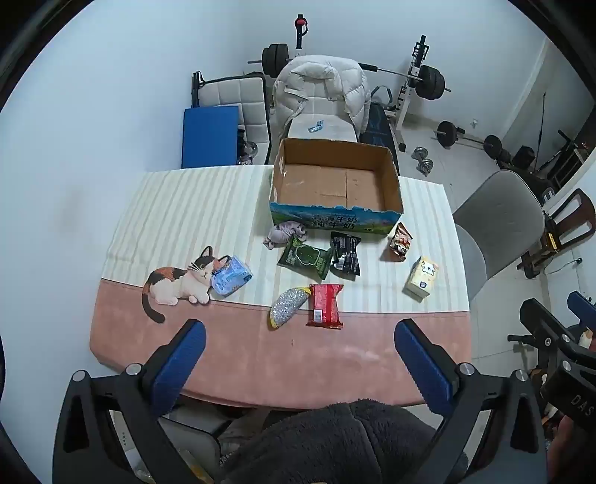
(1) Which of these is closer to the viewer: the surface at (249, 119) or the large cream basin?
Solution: I can't see the large cream basin here.
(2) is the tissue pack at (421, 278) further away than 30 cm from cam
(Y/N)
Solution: Y
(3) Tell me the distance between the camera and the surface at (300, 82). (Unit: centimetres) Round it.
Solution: ~110 cm
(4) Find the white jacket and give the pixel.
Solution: (320, 89)
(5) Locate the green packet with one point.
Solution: (304, 257)
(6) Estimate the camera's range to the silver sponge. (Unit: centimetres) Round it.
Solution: ~52 cm
